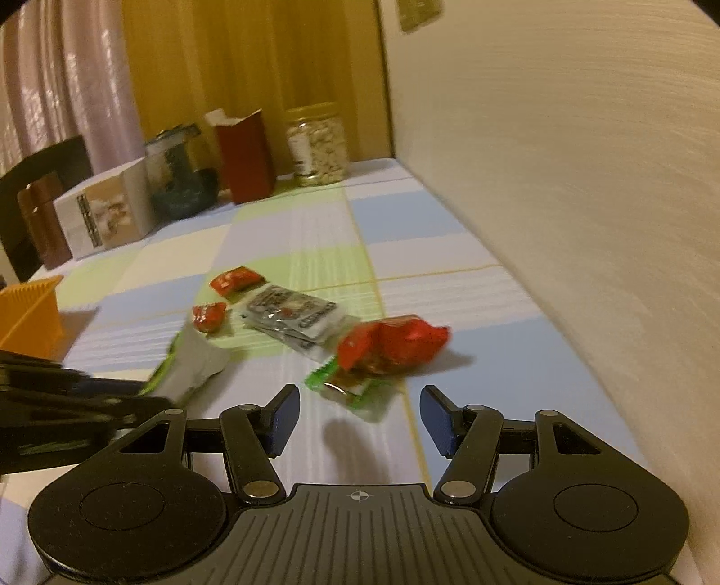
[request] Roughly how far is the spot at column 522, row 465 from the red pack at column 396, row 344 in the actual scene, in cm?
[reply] Approximately 9.4 centimeters.
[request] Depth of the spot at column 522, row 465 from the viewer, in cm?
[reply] Approximately 13.0 centimeters.
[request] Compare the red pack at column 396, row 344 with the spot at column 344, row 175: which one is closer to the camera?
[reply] The red pack at column 396, row 344.
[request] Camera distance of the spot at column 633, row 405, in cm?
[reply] Approximately 14.0 centimeters.
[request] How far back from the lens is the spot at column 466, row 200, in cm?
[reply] Approximately 35.1 centimeters.
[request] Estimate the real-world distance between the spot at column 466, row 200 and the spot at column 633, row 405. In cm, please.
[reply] Approximately 27.9 centimeters.
